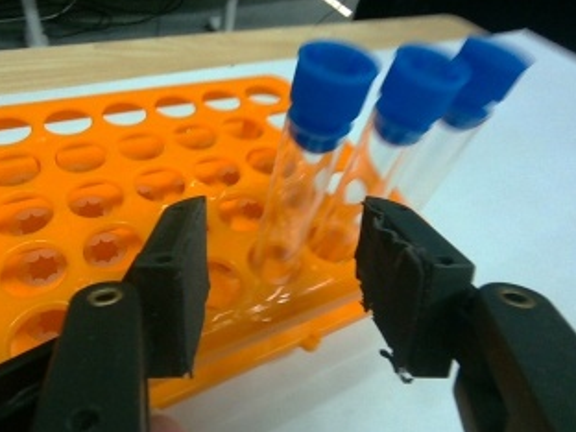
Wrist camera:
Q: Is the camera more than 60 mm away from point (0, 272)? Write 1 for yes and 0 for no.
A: 1
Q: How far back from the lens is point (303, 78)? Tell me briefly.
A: Estimated at 80 mm.
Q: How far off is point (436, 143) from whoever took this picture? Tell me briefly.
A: Maybe 117 mm.
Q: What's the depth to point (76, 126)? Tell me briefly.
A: Looks like 155 mm.
